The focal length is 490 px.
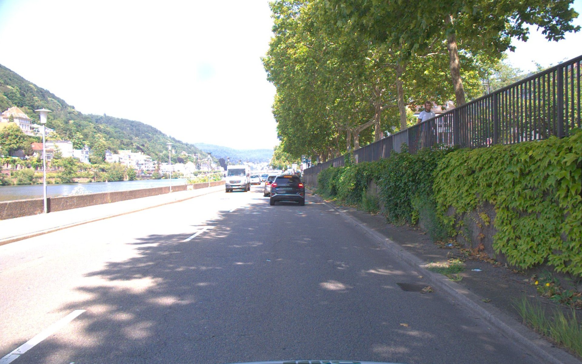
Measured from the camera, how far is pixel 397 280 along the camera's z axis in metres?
7.46

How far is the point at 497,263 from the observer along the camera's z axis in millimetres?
7850

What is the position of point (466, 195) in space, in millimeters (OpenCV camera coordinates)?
(3206, 298, 9220)

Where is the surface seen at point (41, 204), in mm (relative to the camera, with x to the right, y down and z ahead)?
(-10082, 977, 19407)

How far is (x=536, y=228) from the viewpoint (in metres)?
6.70

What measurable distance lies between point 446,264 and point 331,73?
815 inches

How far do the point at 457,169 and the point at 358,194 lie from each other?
12082 millimetres

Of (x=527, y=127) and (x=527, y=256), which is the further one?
(x=527, y=127)

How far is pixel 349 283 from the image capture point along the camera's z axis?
712 cm

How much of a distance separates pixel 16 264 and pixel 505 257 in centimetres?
834

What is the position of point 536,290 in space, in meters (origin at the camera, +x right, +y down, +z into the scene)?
(2.99, 1.31, 6.07)

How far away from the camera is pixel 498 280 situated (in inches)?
260

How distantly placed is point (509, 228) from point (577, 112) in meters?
2.01

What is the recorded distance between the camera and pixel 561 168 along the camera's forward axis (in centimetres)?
578

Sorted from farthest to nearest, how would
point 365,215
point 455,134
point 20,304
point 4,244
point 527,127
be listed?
1. point 365,215
2. point 4,244
3. point 455,134
4. point 527,127
5. point 20,304

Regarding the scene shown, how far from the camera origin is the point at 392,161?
47.5 feet

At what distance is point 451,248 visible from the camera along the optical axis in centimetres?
930

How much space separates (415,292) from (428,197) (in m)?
4.81

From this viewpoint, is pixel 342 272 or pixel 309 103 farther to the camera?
pixel 309 103

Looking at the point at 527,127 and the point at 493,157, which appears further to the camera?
the point at 493,157

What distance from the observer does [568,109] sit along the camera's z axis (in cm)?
642

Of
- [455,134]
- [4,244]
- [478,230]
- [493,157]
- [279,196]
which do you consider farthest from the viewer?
[279,196]

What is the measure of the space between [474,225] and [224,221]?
358 inches
